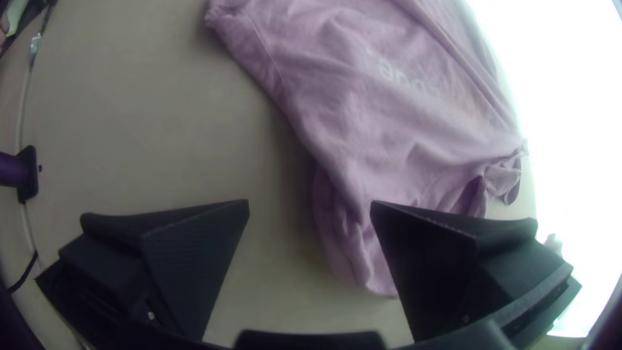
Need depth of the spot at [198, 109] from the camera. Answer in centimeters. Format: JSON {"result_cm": 13.1}
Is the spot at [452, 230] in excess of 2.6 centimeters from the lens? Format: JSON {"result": true}
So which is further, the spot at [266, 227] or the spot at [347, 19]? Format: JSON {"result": "spot at [347, 19]"}
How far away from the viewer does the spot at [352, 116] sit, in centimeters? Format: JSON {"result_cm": 14.2}
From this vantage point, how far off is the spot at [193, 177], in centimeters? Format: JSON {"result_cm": 12.3}
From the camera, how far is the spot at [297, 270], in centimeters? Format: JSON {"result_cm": 13.2}
